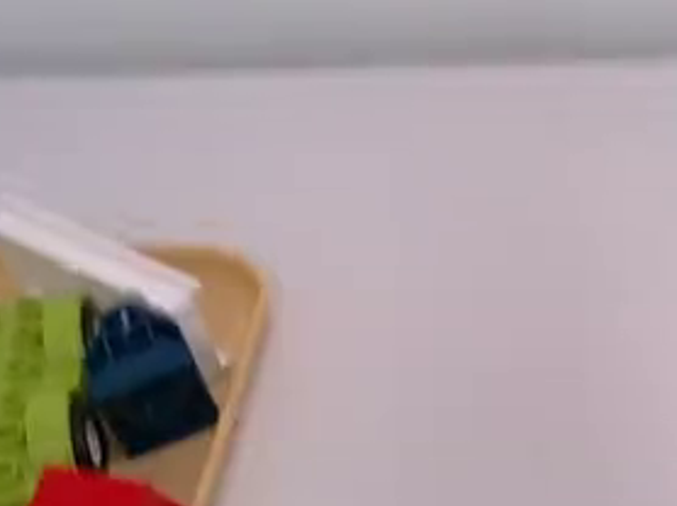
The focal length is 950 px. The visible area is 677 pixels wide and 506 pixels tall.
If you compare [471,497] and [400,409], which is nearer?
[471,497]

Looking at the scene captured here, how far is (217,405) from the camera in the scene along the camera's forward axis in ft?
1.087

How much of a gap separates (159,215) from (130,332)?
12.7cm

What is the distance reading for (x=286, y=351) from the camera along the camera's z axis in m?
0.358

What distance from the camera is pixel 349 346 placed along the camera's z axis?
1.165 feet

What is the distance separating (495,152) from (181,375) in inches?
8.17

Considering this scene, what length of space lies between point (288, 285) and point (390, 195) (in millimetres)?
72

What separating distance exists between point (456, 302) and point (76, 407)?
0.466ft

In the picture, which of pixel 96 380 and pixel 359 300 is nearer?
pixel 96 380

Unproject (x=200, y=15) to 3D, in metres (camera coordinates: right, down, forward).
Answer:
(-0.072, -0.129, 0.562)

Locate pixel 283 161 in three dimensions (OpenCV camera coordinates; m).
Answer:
(-0.024, -0.042, 0.467)

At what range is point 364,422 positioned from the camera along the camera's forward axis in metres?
0.324

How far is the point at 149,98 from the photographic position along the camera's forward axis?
0.532 meters

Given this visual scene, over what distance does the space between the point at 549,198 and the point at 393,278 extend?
8.5 centimetres

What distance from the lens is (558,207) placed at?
0.410 m

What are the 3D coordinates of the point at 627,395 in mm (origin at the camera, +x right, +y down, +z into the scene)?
(99, 49, 316)

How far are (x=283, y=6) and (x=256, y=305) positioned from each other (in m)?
0.244

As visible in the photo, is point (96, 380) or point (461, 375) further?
point (461, 375)

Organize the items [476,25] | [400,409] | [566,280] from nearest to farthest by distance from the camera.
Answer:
[400,409], [566,280], [476,25]

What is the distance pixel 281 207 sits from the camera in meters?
0.436

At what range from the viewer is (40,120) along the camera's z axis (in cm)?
52.6

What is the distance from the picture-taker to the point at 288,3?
0.552 meters

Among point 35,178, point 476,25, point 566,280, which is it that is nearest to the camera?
point 566,280
